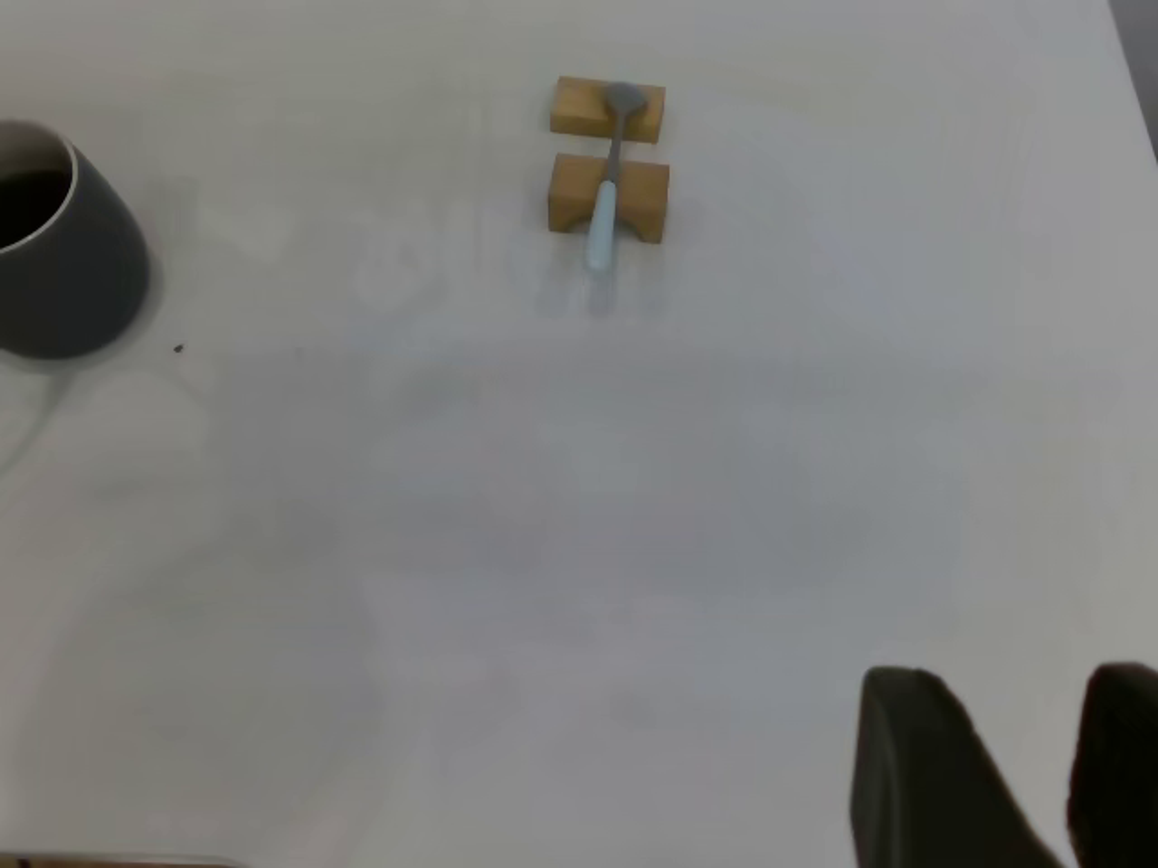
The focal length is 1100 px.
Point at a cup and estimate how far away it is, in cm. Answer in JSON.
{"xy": [64, 263], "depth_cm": 50.7}
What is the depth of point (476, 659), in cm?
47.7
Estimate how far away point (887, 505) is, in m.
0.514
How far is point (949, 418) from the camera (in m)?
0.537
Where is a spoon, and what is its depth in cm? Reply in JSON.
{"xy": [607, 190], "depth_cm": 57.0}
